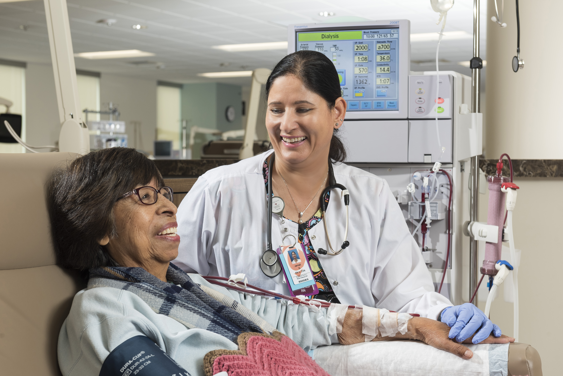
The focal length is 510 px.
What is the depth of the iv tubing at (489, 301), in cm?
183.0
